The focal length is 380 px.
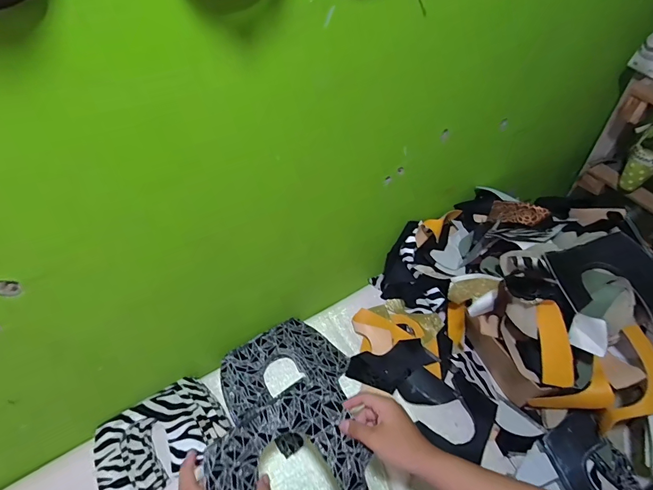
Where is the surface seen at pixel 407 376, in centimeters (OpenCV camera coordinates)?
(14.0, 22.4, 64.0)

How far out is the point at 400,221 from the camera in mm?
747

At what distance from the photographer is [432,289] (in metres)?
0.68

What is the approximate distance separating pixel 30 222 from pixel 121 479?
1.313ft

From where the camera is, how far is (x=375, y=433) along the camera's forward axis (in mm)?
455

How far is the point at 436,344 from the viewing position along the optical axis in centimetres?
66.0

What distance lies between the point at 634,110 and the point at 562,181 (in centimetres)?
33.2

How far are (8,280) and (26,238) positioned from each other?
0.06 metres

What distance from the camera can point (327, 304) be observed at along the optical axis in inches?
29.83

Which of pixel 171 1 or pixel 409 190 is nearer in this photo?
pixel 171 1

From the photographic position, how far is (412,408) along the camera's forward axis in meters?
0.62

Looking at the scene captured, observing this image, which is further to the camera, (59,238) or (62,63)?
(59,238)

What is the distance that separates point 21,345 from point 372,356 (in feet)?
1.54

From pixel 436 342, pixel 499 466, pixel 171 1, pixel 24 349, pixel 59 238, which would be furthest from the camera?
pixel 436 342

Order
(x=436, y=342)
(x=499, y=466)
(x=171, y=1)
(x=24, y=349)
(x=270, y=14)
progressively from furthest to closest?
(x=436, y=342)
(x=499, y=466)
(x=24, y=349)
(x=270, y=14)
(x=171, y=1)

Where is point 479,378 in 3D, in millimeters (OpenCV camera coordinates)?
(263, 229, 628)

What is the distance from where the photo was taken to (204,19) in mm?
320

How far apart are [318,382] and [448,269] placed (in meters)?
0.29

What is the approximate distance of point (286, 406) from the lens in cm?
49.3

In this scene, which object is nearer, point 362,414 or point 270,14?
point 270,14

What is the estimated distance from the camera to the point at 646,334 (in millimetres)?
535

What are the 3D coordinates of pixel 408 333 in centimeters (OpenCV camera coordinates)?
(15.3, 16.2, 68.7)

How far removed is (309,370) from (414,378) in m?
0.18
